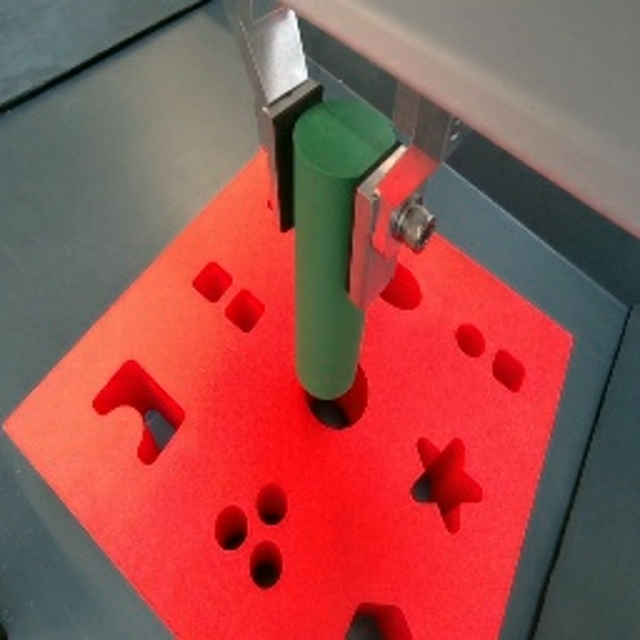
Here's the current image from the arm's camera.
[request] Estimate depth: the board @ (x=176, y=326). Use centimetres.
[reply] 21.6 cm
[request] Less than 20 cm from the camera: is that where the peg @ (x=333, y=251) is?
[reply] yes
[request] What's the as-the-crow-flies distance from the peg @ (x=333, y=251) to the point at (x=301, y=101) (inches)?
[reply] 1.5 in
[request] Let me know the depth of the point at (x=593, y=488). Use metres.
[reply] 0.245 m
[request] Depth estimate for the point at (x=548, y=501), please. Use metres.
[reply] 0.250 m
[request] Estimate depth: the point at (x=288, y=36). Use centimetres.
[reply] 12.3 cm
